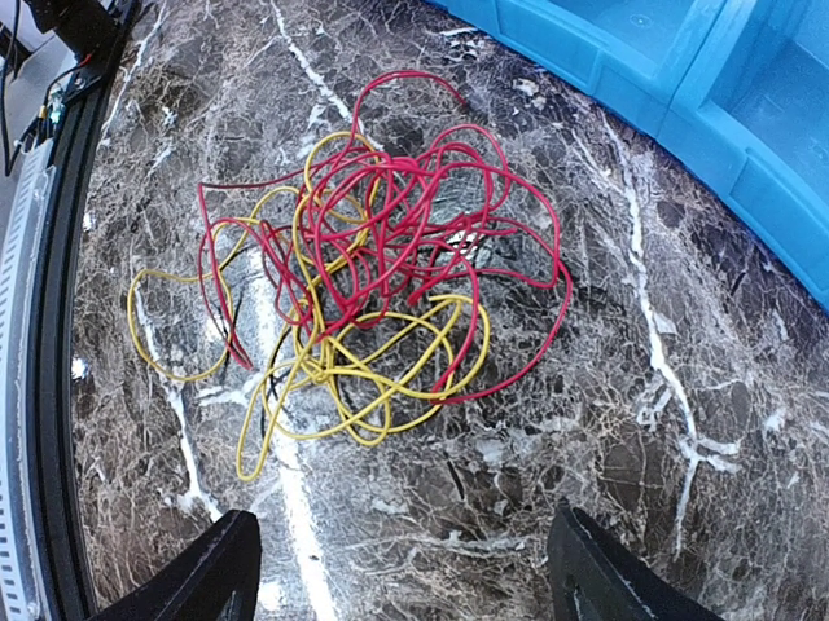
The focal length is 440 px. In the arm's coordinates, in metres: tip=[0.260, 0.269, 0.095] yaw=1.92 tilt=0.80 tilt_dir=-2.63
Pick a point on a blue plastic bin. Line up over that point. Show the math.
Blue plastic bin: at (626, 52)
Going straight down, the gripper lands at: (439, 503)
Error right in the image: about 0.100 m
Error up in the image: about 0.183 m
Image right, in the arm's axes = (cos(yaw), sin(yaw)) = (cos(1.92), sin(1.92)) = (-0.342, 0.940)
Image up, in the arm's axes = (-sin(yaw), cos(yaw)) = (-0.940, -0.342)
Move = error right * image right + error up * image up = 0.100 * (-0.342, 0.940) + 0.183 * (-0.940, -0.342) = (-0.206, 0.031) m
Goal = tip + move = (0.260, 0.269) + (-0.206, 0.031) = (0.054, 0.300) m
Length of the move = sqrt((-0.206)^2 + 0.031^2) = 0.208 m
Lined up before the move (within 0.02 m)? 0.208 >= 0.02, so no
